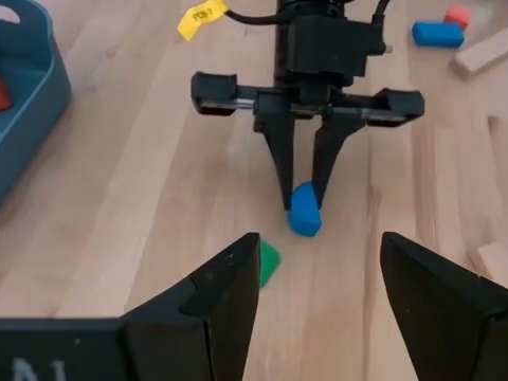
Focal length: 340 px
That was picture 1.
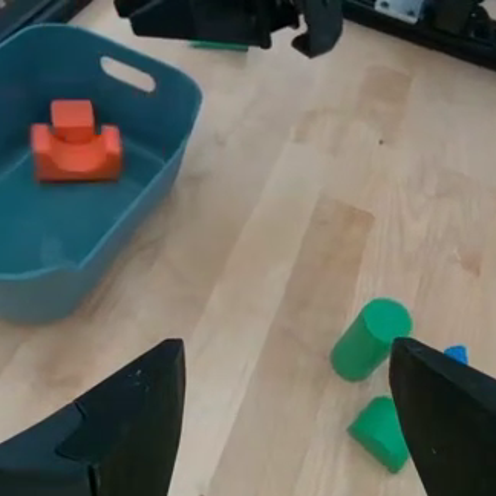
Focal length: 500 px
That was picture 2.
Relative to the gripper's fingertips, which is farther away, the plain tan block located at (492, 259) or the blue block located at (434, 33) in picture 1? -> the blue block
